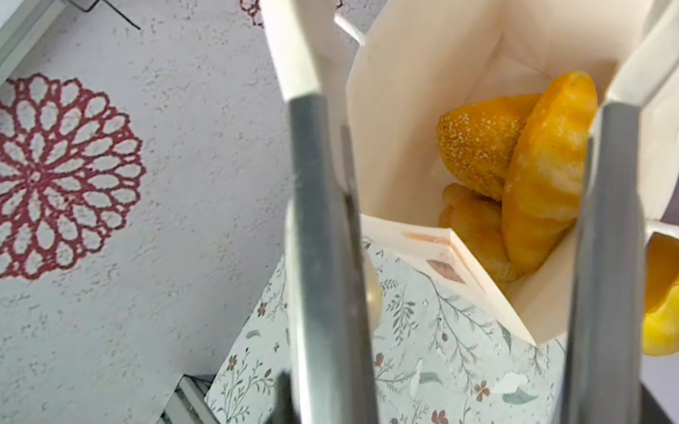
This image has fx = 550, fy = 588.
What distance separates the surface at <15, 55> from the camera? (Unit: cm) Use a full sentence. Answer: The range from the camera to the surface at <15, 55> is 62.9 cm.
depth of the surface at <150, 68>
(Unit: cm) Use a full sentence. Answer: The distance from the camera to the surface at <150, 68> is 71.8 cm.
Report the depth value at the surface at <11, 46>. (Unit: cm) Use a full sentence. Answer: The distance between the lens and the surface at <11, 46> is 62.5 cm.
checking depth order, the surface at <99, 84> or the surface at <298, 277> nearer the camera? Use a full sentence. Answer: Comparing the surface at <99, 84> and the surface at <298, 277>, the smaller distance from the camera belongs to the surface at <298, 277>.
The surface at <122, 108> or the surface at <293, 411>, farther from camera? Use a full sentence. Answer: When the surface at <122, 108> and the surface at <293, 411> are compared by camera distance, the farther is the surface at <122, 108>.
